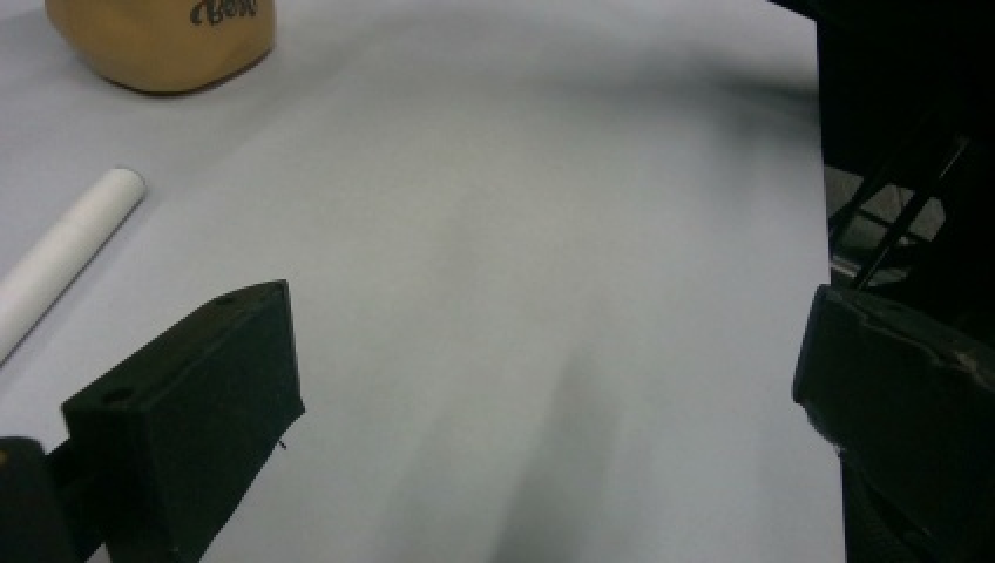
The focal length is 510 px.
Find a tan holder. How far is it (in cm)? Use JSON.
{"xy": [165, 41], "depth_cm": 19.3}
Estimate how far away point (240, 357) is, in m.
0.067
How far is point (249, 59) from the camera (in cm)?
22.8
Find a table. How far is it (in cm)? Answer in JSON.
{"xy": [564, 212], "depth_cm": 21.7}
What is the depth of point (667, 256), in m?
0.213
